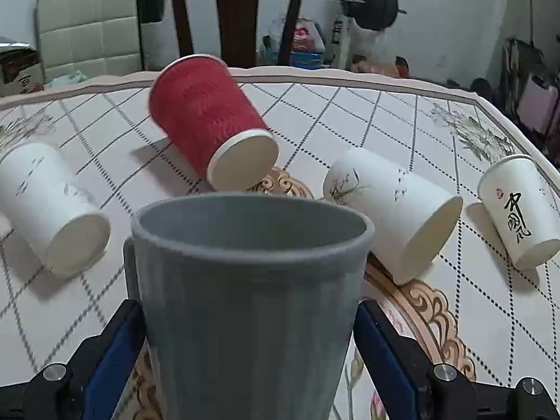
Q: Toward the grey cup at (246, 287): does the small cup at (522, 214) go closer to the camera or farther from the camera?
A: Closer.
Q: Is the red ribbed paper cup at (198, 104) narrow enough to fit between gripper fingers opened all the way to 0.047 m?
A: No.
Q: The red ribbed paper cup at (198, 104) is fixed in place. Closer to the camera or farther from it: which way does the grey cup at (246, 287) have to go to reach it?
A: Farther.
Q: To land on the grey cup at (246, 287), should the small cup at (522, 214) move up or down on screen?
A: Down.
